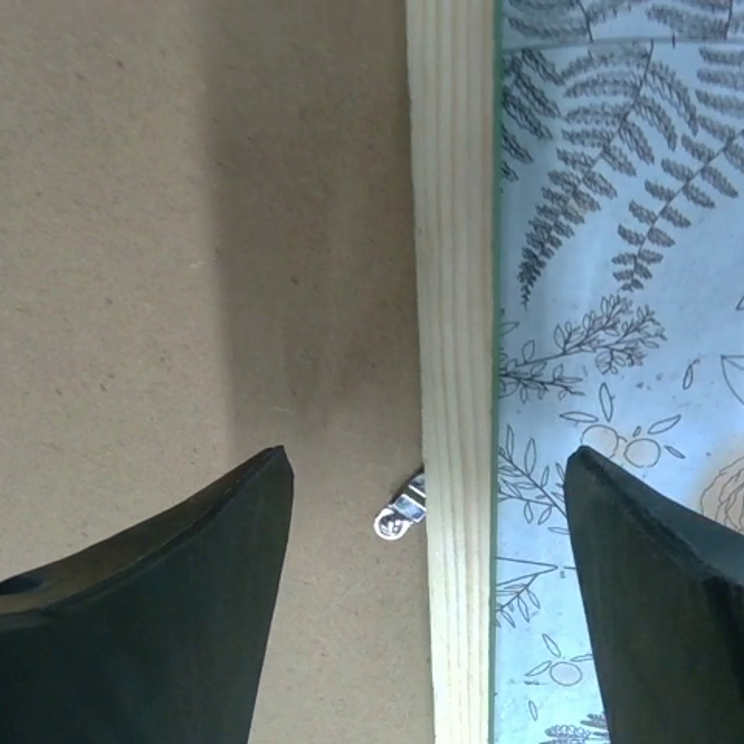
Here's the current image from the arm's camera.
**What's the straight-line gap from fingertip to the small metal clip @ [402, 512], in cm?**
2.4

